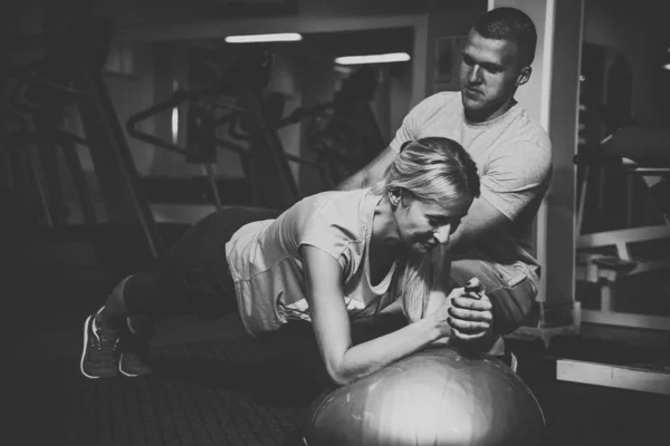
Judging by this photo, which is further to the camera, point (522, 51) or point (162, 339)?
point (162, 339)

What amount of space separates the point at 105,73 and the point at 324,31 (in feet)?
6.64

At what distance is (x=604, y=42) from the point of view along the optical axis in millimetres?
5156

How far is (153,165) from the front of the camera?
7.17m

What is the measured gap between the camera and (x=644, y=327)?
3.52 metres

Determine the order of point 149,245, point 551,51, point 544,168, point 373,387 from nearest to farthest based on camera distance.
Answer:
point 373,387
point 544,168
point 551,51
point 149,245

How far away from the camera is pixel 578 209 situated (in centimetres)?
371

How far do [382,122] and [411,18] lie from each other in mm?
1312

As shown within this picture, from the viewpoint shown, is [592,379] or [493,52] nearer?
[493,52]

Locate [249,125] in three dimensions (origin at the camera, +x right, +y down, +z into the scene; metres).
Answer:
(-0.54, -0.61, 4.75)

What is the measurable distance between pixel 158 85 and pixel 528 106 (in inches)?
186

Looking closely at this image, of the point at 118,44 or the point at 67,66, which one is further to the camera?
the point at 118,44

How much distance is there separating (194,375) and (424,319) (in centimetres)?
123

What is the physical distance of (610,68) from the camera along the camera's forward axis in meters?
5.29

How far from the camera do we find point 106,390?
7.25 ft

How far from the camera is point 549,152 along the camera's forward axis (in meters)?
2.03

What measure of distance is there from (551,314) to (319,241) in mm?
1914

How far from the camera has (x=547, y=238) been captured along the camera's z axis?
123 inches

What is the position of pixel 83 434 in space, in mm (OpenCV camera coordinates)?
(-597, 502, 1801)

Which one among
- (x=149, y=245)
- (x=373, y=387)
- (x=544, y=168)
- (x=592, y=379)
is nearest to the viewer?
(x=373, y=387)

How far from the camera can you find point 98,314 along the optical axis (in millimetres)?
2328

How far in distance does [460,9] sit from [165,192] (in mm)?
3277

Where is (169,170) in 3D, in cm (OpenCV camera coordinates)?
(-156, -50, 715)
